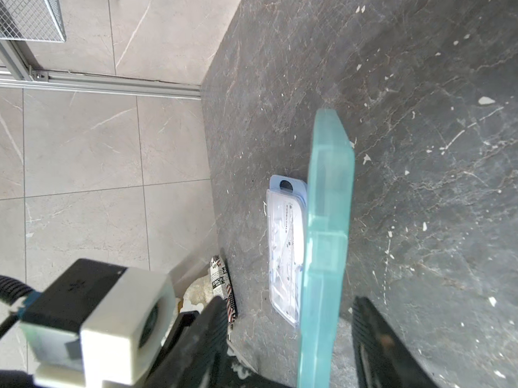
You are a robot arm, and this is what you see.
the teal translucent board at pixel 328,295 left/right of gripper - right
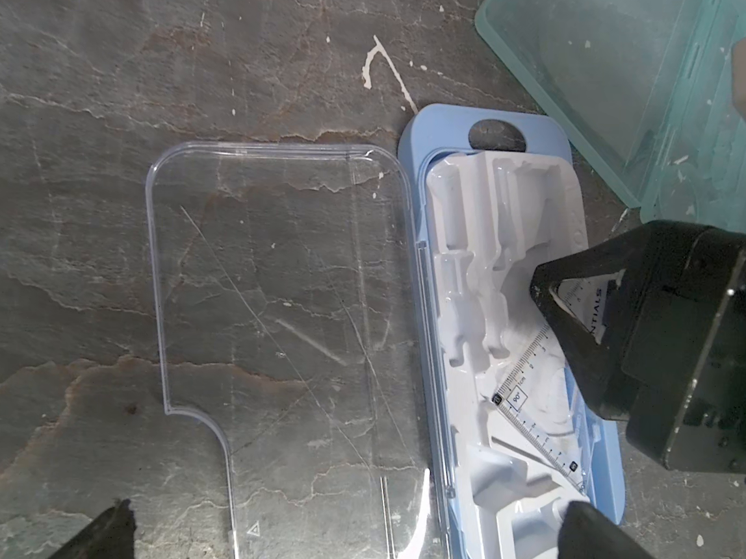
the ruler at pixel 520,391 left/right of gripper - right
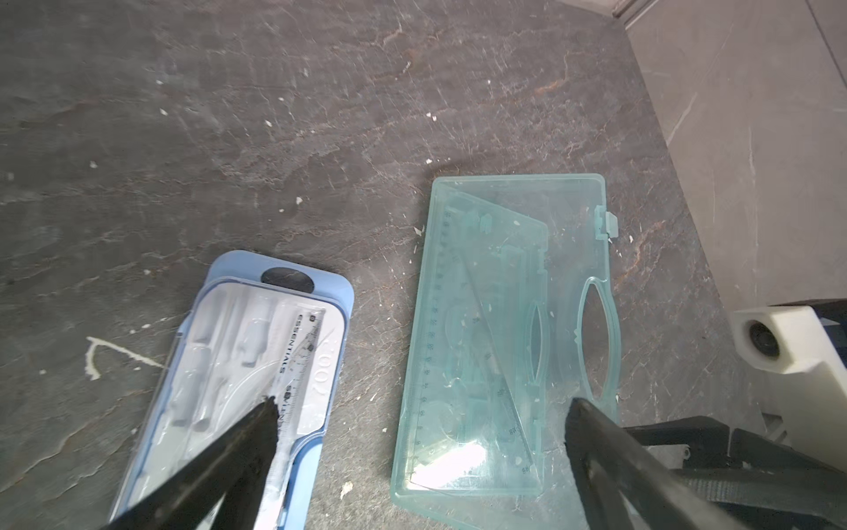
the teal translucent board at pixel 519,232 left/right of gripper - right
